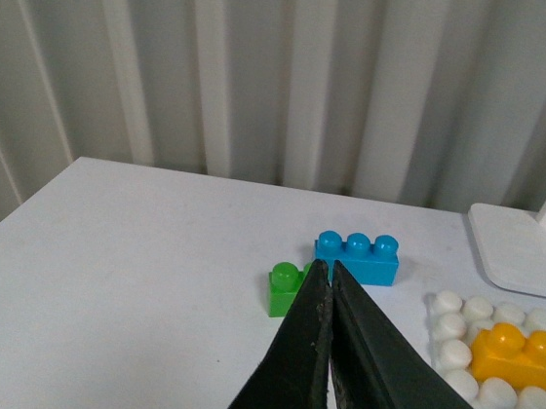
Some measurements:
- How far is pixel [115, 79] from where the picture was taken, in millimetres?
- 631 millimetres.
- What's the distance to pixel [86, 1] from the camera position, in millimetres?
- 572 millimetres.
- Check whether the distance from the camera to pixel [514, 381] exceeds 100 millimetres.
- Yes.
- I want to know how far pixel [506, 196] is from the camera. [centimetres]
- 61.4 centimetres.
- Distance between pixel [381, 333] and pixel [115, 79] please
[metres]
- 0.663 metres.
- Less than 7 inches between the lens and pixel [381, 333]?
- Yes.
